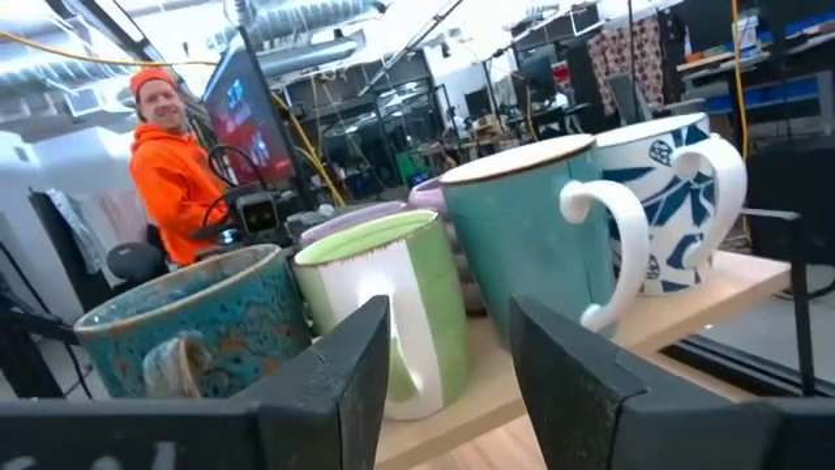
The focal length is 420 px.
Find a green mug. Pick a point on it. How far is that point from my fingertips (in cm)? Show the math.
Where the fingertips would meet: pixel (454, 308), depth: about 10.9 cm
Green mug: pixel (379, 261), depth: about 20.6 cm
Ahead = object depth - fingertip depth = 20.6 - 10.9 = 9.7 cm
Right of the fingertips: about -2.7 cm
Down from the fingertips: about -0.6 cm
Distance = sqrt(ahead^2 + right^2 + down^2) = sqrt(9.7^2 + (-2.7)^2 + (-0.6)^2) = 10.1 cm
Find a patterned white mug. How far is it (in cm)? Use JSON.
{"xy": [672, 196], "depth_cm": 26.0}
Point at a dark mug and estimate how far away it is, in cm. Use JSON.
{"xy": [196, 325], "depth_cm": 18.1}
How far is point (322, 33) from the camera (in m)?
4.714
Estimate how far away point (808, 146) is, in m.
1.938
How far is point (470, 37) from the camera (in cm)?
499.4
